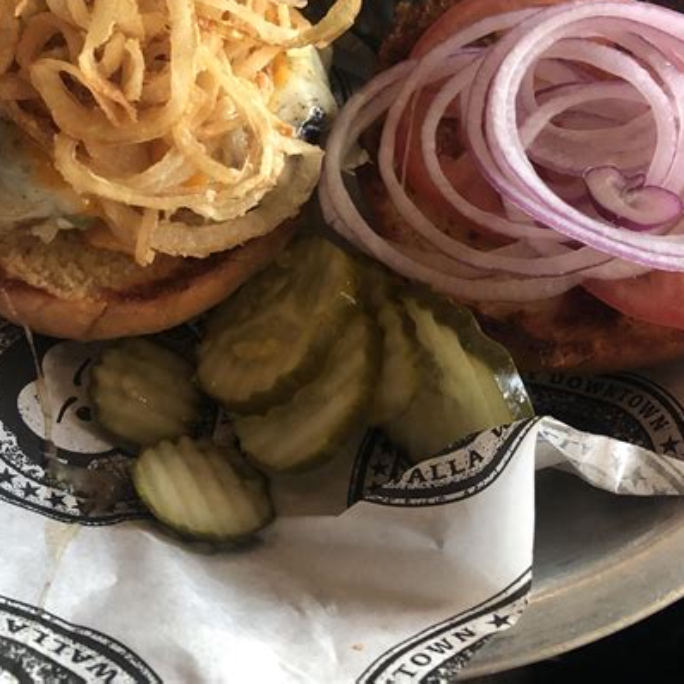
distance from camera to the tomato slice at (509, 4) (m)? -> 0.461 meters
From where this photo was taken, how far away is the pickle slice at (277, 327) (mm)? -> 432 millimeters
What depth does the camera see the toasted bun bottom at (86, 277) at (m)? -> 0.446 meters
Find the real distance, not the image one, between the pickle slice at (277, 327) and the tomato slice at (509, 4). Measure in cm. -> 11.2 centimeters
